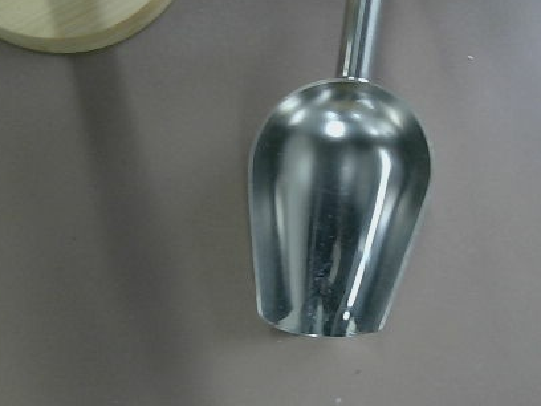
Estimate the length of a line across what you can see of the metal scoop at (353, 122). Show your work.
Real span ≈ 7.9 cm
Endpoints: (267, 122), (418, 122)
Apparent span = 418 - 267 = 151 px
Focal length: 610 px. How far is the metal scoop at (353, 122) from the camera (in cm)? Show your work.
Distance = focal length · real span / apparent span = 610 · 7.9 / 151 = 31.9 cm
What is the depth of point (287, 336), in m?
0.362
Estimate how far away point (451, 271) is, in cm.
37.1
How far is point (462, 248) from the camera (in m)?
0.371
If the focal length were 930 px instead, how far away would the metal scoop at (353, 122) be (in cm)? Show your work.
Distance = focal length · real span / apparent span = 930 · 7.9 / 151 = 48.7 cm
